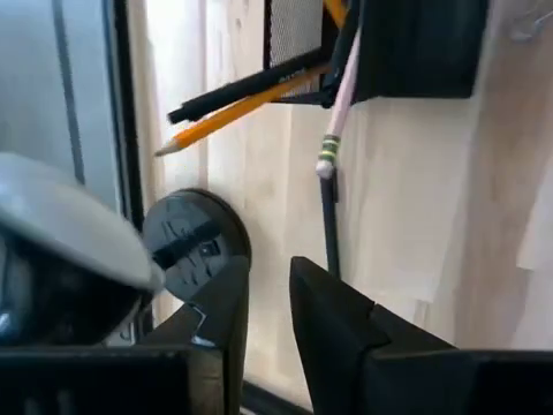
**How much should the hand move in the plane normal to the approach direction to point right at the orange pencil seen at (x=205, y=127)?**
1.1 inches to the left and 1.2 inches up.

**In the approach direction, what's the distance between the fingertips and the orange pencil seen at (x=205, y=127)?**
3.7 inches.

